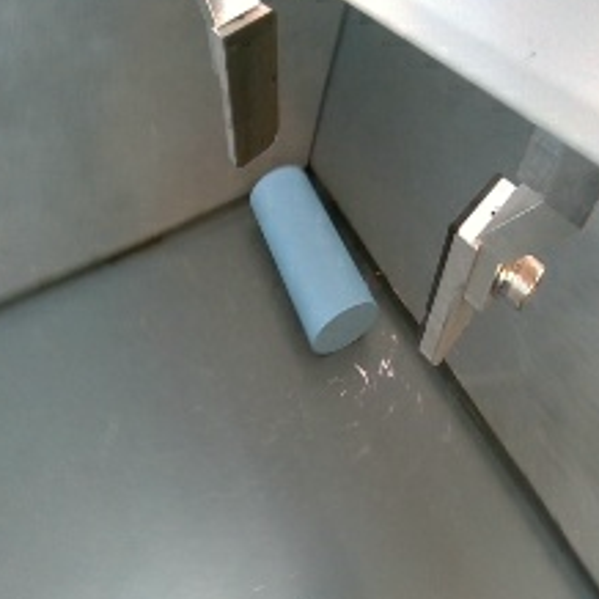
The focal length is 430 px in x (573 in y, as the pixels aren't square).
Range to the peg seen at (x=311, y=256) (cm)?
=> 25.6
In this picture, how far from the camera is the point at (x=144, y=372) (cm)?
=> 24.7
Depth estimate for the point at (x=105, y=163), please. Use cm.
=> 27.5
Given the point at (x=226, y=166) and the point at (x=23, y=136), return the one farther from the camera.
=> point at (x=226, y=166)
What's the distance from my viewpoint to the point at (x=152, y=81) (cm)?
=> 28.1
